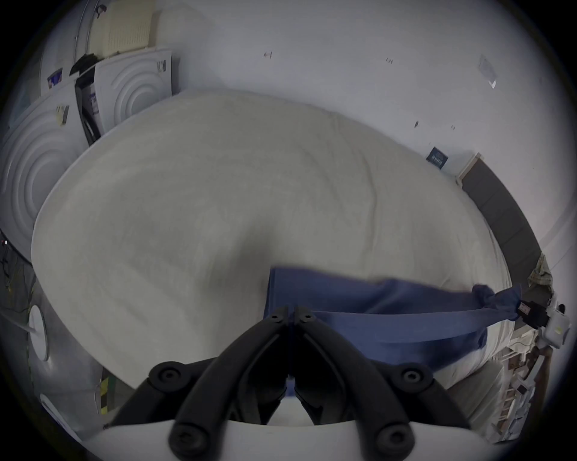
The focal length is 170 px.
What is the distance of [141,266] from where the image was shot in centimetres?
17.1

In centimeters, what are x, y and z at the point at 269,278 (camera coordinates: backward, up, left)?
(-21.1, -6.0, 2.4)

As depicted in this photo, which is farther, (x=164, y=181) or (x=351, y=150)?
(x=351, y=150)

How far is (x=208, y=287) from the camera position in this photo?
18.5cm

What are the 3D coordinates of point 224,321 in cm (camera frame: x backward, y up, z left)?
(-16.9, -10.4, 7.3)

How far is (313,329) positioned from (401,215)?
39.5 centimetres

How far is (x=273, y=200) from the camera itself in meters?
0.28

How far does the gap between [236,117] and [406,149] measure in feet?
3.18

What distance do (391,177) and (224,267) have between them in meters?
0.52

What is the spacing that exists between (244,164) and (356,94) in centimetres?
90.5

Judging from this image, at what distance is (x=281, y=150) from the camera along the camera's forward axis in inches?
14.89

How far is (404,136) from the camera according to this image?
84.3 cm

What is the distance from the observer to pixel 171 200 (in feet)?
0.78

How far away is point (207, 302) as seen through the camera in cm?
17.5

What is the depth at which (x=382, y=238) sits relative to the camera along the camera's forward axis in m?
0.30

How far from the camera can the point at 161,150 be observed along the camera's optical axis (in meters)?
0.30

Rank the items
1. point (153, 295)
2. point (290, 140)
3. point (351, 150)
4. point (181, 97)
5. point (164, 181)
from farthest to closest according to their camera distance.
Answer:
point (181, 97), point (351, 150), point (290, 140), point (164, 181), point (153, 295)

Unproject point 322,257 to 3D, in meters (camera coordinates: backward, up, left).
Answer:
(-0.245, -0.039, -0.050)

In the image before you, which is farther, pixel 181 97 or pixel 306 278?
pixel 181 97

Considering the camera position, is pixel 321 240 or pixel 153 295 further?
pixel 321 240

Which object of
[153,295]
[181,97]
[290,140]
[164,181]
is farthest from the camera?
[181,97]

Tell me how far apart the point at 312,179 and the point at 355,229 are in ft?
0.44

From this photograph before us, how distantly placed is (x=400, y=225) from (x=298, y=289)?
0.937ft
